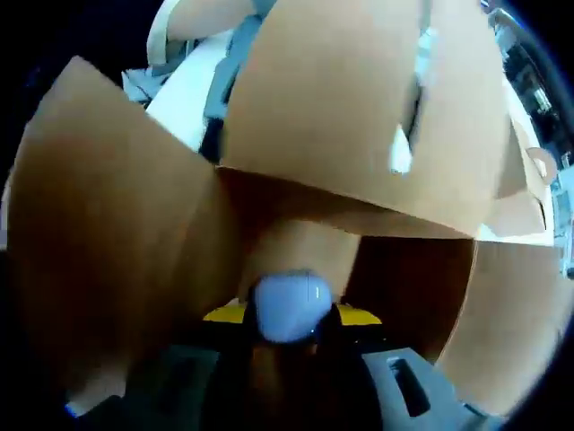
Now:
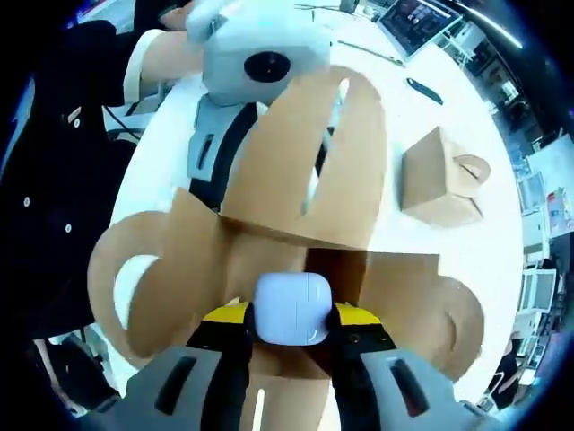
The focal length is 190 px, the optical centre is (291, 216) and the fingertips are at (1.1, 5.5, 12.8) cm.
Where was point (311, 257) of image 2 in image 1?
[364, 250]
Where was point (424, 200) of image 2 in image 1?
[505, 194]
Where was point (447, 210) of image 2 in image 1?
[522, 211]
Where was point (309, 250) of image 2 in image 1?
[364, 239]
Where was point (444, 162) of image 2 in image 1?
[519, 151]
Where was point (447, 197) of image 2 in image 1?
[527, 194]
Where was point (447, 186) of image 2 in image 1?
[526, 180]
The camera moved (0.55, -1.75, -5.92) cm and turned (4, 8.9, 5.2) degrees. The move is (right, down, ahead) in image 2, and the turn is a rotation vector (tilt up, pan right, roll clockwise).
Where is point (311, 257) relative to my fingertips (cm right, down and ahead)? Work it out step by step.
Match in image 1: (364, 250)
Lens distortion: too large to triangulate
Depth ~ 18.4 cm
Right of the camera = (x - centre x) * depth / focal length = (311 - 291) * 18.4 / 190 = 1.9 cm
Down from the camera = (y - centre y) * depth / focal length = (257 - 216) * 18.4 / 190 = 4.0 cm
From the fingertips = (right, down, depth) - fingertips = (1.9, 4.0, 18.4) - (1.1, 5.5, 12.8) = (0.8, -1.5, 5.6) cm
Would closing now pinch that exact spot? no
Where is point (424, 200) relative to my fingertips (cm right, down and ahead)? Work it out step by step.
Match in image 1: (505, 194)
Lens distortion: too large to triangulate
Depth ~ 17.3 cm
Right of the camera ~ 14.8 cm
Down from the camera ~ -1.7 cm
From the fingertips = (right, down, depth) - fingertips = (14.8, -1.7, 17.3) - (1.1, 5.5, 12.8) = (13.7, -7.2, 4.5) cm
Would closing now pinch that exact spot? no
